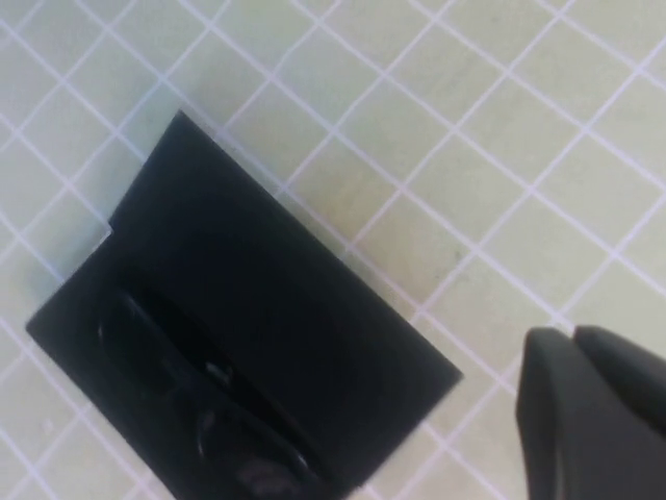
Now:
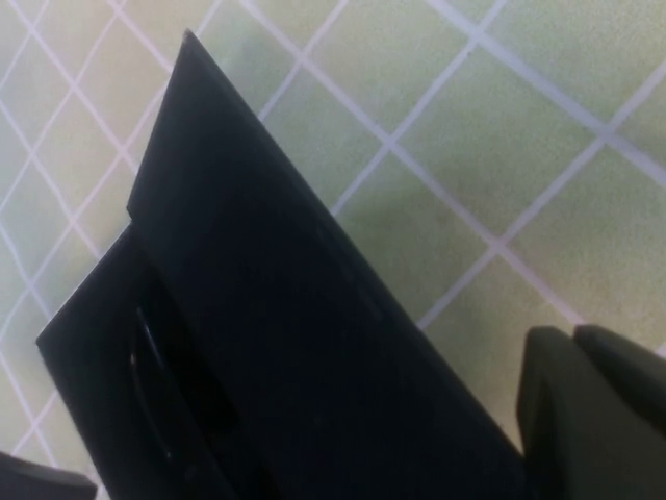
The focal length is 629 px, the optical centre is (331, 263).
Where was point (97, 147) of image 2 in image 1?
[42, 180]
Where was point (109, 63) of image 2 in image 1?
[54, 116]
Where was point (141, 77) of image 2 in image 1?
[86, 130]
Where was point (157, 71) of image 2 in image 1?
[102, 126]
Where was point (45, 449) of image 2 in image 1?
out of view
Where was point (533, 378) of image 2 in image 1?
on the gripper
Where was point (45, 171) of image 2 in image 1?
out of view
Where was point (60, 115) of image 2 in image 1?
[1, 153]
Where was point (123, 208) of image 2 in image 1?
[71, 228]
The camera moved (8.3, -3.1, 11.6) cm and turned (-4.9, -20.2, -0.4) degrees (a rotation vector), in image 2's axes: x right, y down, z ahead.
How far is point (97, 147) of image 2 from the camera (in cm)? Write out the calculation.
Match in image 1: (42, 180)
Lens distortion: small
Corrected for the turn = (42, 180) rotated by (4.9, 20.2, 0.4) degrees = (280, 133)
Disparity in x = 280 - 97 = 183 px
Pixels from centre = 280 - 331 = -51 px
Depth = (focal length · move right - pixels from centre · move ahead) / disparity = (629 · 8.3 - (-51) · 11.6) / 183 = (5220.7 - (-591.6)) / 183 = 5812.3 / 183 = 31.8 cm
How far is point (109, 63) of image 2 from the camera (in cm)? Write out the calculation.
Match in image 1: (54, 116)
Lens distortion: small
Corrected for the turn = (54, 116) rotated by (4.9, 20.2, 0.4) degrees = (290, 71)
Disparity in x = 290 - 109 = 181 px
Pixels from centre = 290 - 331 = -41 px
Depth = (focal length · move right - pixels from centre · move ahead) / disparity = (629 · 8.3 - (-41) · 11.6) / 181 = (5220.7 - (-475.6)) / 181 = 5696.3 / 181 = 31.5 cm
